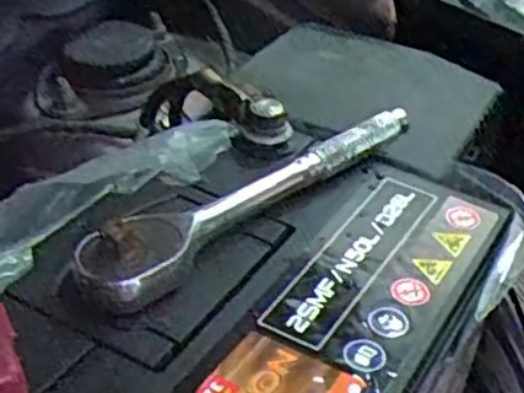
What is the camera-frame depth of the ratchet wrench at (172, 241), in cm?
35.6
